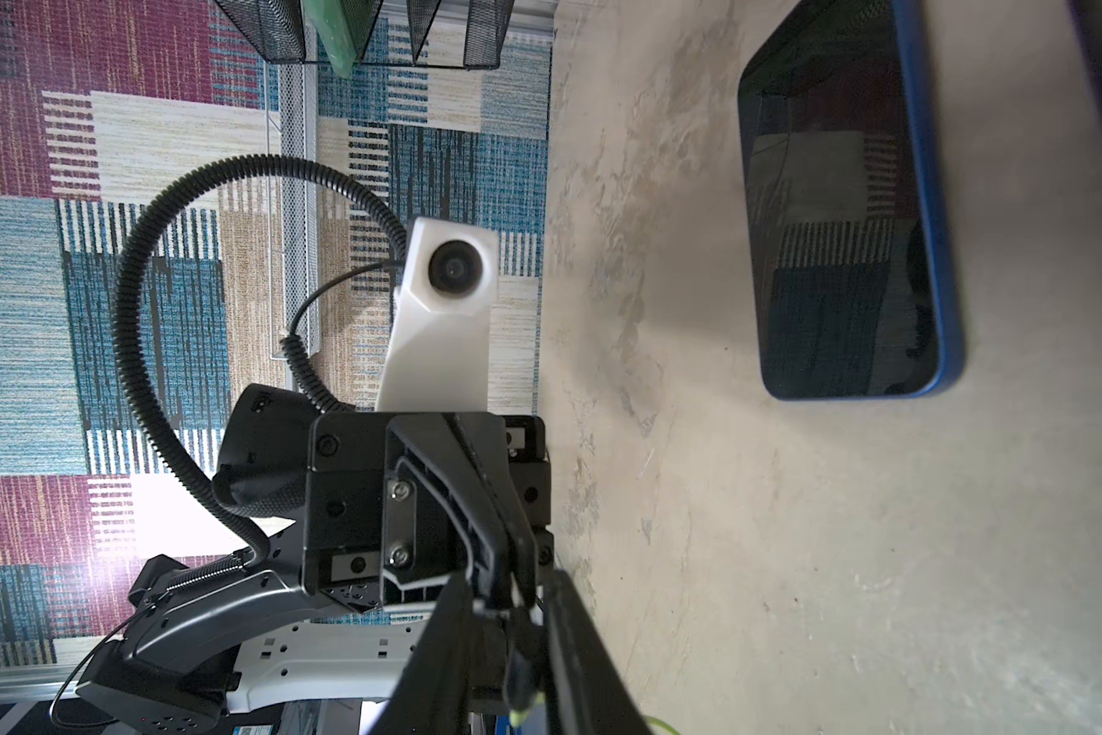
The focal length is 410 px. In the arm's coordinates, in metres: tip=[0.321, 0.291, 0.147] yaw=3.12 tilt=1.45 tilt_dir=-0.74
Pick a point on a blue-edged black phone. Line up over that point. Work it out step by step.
Blue-edged black phone: at (851, 258)
Going straight down, the gripper lands at: (994, 582)
Gap right in the image ≈ -0.013 m
Gap up in the image ≈ 0.100 m
Image right, in the arm's axes = (cos(yaw), sin(yaw)) = (cos(3.12), sin(3.12)) = (-1.000, 0.022)
Image up, in the arm's axes = (-sin(yaw), cos(yaw)) = (-0.022, -1.000)
Move = gap right * image right + gap up * image up = -0.013 * (-1.000, 0.022) + 0.100 * (-0.022, -1.000) = (0.011, -0.100) m
Target = tip + move = (0.321, 0.291) + (0.011, -0.100) = (0.332, 0.191) m
Distance to move = sqrt(0.011^2 + (-0.100)^2) = 0.101 m
Lined up before the move (within 0.02 m)? 0.101 >= 0.02, so no
